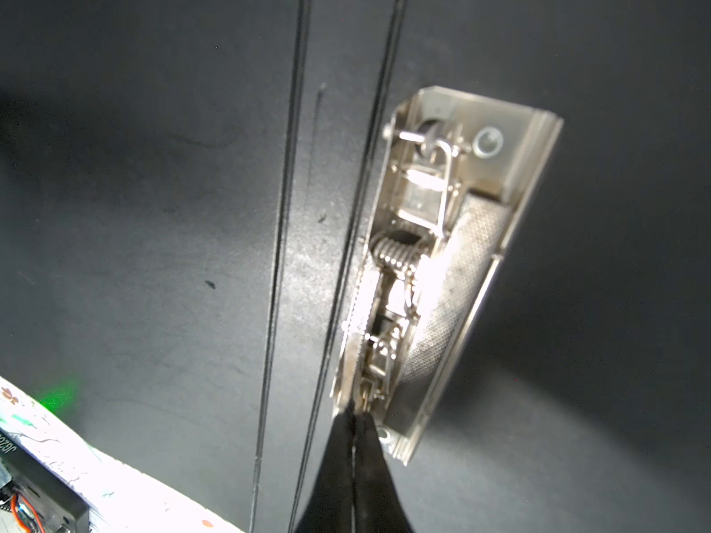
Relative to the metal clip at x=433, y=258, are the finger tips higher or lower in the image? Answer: lower
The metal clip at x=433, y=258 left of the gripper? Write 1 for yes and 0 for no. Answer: 0
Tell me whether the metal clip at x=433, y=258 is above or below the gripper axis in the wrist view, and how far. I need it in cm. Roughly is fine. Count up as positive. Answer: 6
